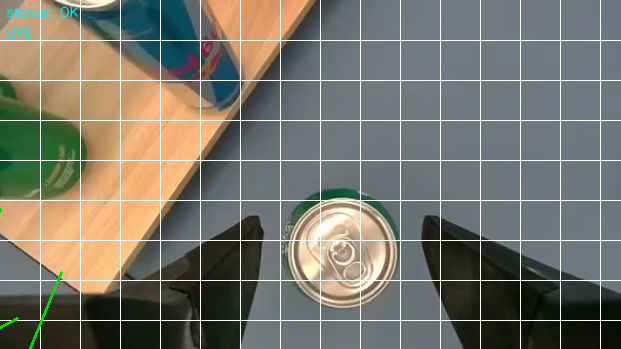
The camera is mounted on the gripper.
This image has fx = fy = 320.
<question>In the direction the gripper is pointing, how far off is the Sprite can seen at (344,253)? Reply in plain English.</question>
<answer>The along-axis distance from the fingertips to the Sprite can seen at (344,253) works out to 30 millimetres.</answer>
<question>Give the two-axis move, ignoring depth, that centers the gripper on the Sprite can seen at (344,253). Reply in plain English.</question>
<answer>The planar move that aligns the end effector with the Sprite can seen at (344,253) is 5 millimetres right and 29 millimetres down.</answer>
